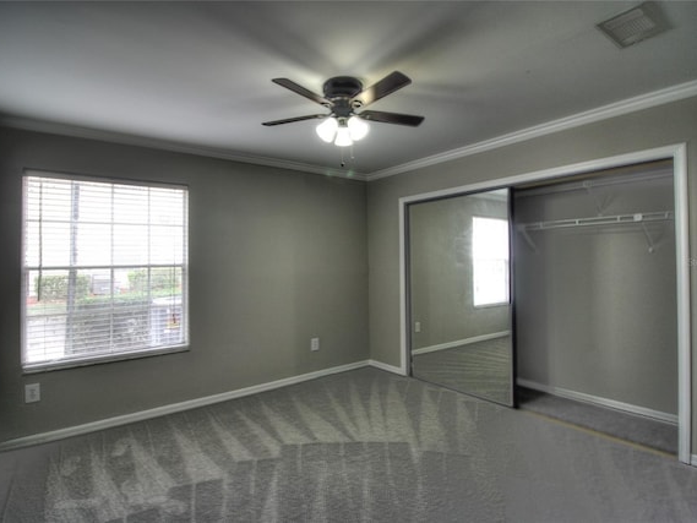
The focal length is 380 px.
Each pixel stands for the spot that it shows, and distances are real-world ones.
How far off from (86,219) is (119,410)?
1.62m

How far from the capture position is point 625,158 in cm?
276

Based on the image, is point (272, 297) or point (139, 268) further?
point (272, 297)

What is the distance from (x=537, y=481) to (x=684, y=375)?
123 centimetres

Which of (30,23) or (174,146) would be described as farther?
(174,146)

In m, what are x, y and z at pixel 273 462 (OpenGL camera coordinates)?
(-0.51, -1.35, -2.52)

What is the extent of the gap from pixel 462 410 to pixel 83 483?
9.42ft

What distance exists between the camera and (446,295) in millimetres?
4452

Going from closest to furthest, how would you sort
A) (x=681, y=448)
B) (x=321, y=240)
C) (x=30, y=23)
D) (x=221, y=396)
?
(x=30, y=23) → (x=681, y=448) → (x=221, y=396) → (x=321, y=240)

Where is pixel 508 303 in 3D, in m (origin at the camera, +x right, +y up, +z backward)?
(1.49, -0.39, -3.54)

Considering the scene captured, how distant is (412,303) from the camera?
4.50 meters

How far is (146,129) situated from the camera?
119 inches

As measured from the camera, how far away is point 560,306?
3826 millimetres

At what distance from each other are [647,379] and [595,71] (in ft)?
8.53

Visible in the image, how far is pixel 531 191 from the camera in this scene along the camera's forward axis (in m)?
4.01

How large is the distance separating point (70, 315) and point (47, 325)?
0.16m

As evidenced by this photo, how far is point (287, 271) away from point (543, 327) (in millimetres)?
2772

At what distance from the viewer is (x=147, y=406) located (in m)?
3.27

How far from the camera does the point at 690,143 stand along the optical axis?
2.50m

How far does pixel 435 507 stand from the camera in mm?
2087

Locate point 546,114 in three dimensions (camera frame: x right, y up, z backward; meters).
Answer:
(1.51, 1.12, -2.90)

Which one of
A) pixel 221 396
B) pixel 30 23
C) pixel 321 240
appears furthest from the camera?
pixel 321 240

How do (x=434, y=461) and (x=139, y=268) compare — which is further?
(x=139, y=268)
